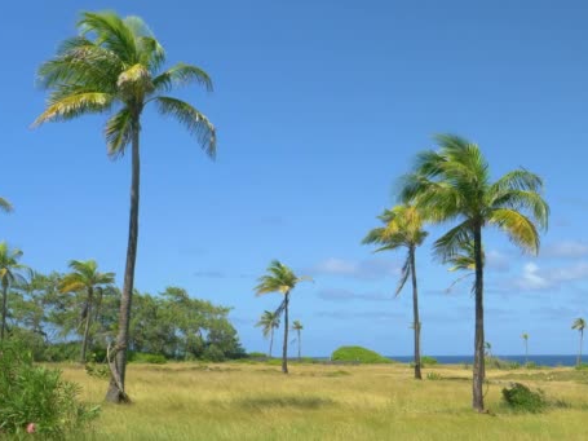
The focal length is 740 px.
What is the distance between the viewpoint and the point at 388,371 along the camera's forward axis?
55747 mm

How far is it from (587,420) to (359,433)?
688cm

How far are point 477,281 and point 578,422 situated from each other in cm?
638

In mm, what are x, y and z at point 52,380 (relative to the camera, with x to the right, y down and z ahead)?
(-3349, 2221, 10306)

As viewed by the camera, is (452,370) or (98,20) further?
(452,370)

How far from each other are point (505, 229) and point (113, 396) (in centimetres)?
1228

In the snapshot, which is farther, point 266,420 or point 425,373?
point 425,373

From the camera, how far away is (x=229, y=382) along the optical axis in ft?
104

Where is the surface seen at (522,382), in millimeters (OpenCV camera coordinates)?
(12336, 8711, 40165)

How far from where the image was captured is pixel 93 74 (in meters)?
20.4

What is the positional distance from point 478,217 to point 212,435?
41.6 feet

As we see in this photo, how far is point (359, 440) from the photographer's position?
12.7 metres

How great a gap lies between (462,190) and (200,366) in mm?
39723

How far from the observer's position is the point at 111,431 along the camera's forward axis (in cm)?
1248

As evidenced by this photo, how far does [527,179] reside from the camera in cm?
2277

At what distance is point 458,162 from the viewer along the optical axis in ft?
74.1

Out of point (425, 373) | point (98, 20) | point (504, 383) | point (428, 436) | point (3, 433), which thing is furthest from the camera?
point (425, 373)

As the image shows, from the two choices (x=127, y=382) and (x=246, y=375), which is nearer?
(x=127, y=382)

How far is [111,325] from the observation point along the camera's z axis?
71.6m

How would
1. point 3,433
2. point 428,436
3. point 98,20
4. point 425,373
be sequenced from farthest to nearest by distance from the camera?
point 425,373
point 98,20
point 428,436
point 3,433

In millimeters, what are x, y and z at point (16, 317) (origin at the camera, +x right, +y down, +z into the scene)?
(-26862, 9370, 71876)

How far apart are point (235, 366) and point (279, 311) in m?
14.5

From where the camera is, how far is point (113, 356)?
20.4m
